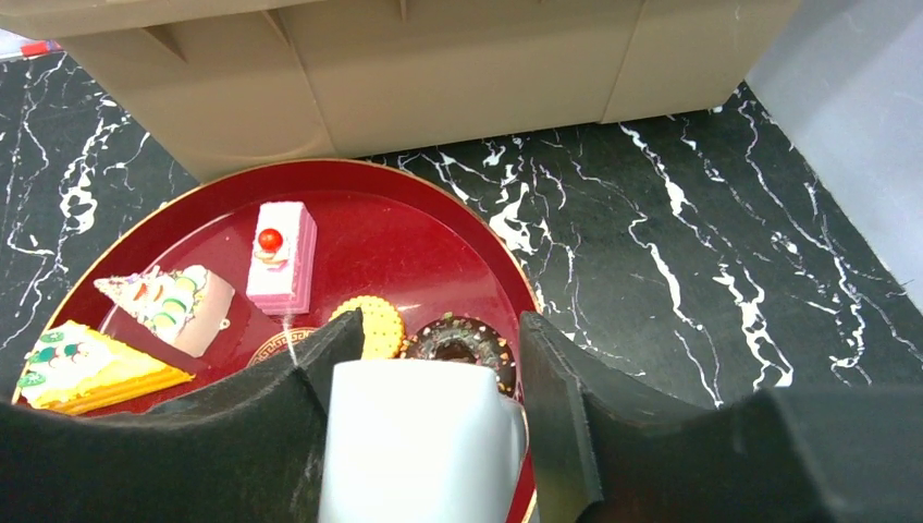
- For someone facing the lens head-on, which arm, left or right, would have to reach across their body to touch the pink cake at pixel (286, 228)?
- left
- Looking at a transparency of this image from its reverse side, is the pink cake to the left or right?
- right
